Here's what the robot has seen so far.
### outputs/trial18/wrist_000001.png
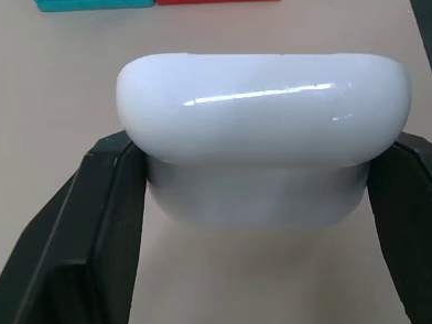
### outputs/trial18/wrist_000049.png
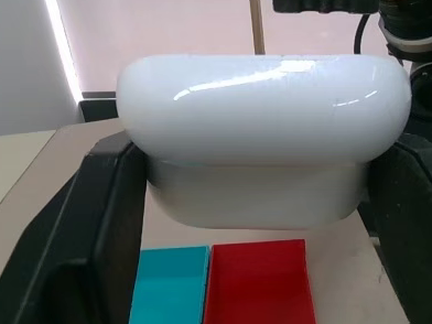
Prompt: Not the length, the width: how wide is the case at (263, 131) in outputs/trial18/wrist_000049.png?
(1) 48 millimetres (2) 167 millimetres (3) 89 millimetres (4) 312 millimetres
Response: 1

